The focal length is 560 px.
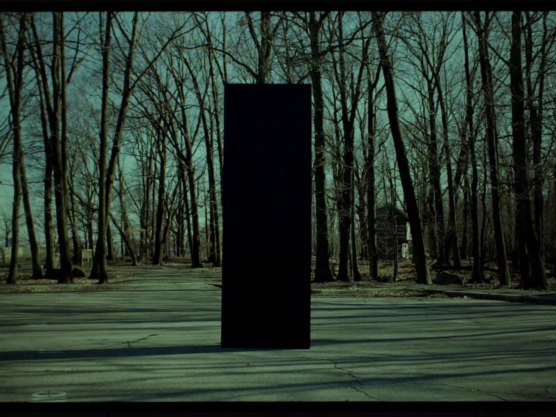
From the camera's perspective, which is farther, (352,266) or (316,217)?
(352,266)

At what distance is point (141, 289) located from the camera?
17784 mm

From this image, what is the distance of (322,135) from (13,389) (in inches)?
615

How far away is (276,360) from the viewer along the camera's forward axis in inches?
249

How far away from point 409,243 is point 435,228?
108 ft

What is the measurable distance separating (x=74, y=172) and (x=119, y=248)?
62.4ft

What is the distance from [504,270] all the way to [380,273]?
11464 millimetres

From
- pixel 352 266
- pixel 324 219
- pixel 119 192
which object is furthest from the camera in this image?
pixel 119 192

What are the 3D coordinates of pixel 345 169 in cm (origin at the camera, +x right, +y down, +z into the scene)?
(270, -156, 2217)

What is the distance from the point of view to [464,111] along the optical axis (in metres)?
24.6

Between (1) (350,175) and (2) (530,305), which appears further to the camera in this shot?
(1) (350,175)

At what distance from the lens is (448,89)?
88.4ft

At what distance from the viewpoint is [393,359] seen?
6.55 m

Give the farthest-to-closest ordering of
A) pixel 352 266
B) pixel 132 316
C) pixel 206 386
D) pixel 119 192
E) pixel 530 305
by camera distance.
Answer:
1. pixel 119 192
2. pixel 352 266
3. pixel 530 305
4. pixel 132 316
5. pixel 206 386

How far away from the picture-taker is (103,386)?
5294 mm

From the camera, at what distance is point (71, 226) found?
111 ft

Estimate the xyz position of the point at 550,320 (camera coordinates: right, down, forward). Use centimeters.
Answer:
(486, 199, 998)

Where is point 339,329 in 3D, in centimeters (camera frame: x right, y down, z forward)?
(99, 195, 898)

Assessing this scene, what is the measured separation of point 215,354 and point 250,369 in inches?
38.9

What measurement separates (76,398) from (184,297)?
10.2 meters

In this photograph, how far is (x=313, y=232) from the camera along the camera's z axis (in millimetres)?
35629

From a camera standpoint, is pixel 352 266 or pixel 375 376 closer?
pixel 375 376

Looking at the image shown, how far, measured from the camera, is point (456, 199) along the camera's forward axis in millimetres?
37203
